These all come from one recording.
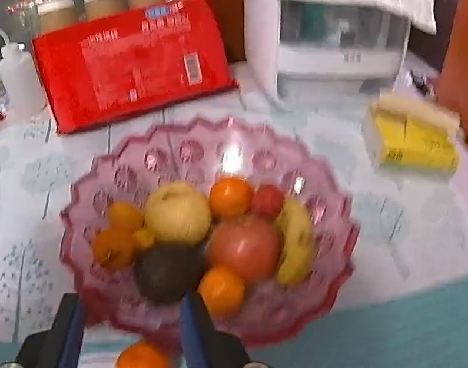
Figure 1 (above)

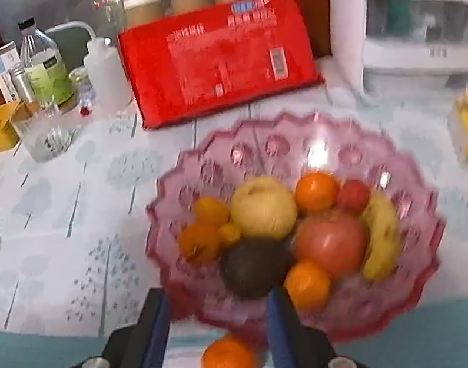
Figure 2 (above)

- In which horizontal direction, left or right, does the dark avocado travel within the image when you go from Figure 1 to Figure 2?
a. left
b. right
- b.
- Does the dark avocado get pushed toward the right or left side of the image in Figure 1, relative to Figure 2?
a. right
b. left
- b.
